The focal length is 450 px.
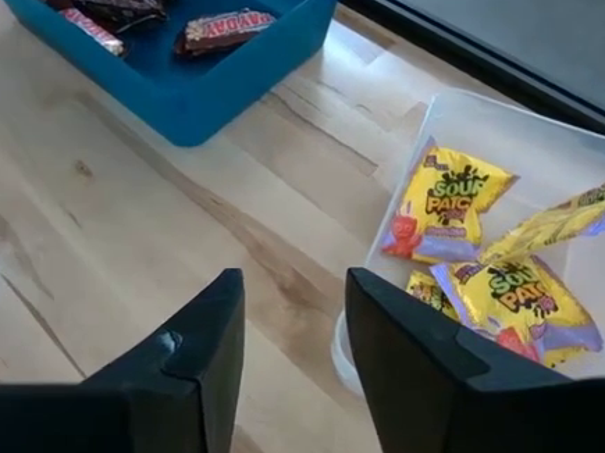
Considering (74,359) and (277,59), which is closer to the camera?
(74,359)

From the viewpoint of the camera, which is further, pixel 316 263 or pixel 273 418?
pixel 316 263

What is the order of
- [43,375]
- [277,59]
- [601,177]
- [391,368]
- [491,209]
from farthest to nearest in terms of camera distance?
[277,59]
[491,209]
[601,177]
[43,375]
[391,368]

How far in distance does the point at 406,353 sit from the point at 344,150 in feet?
0.878

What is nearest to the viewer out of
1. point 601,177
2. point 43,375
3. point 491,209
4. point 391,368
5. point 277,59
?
point 391,368

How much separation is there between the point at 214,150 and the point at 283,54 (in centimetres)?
8.8

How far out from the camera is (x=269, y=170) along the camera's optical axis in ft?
1.058

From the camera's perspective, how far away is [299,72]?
0.372 m

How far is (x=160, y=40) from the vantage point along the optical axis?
1.243ft

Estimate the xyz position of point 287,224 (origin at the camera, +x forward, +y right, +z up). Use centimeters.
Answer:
(30.3, -1.1, 0.2)

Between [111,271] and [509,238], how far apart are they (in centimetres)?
23.7

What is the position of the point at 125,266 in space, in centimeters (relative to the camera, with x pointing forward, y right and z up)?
(28.0, -11.2, -2.5)

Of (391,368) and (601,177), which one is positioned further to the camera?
(601,177)

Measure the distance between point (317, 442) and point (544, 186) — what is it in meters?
0.206

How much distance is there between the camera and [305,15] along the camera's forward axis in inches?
12.71

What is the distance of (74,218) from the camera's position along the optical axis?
0.292 m

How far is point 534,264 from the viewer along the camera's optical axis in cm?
27.2

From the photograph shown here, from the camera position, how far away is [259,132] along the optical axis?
0.338 metres

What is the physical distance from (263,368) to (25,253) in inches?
6.67

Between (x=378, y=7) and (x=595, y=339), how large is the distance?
0.306m

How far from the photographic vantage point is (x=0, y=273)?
0.270 metres

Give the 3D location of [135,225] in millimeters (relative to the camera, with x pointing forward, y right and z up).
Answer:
(294, -111, 1)

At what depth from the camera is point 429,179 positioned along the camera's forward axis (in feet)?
0.971
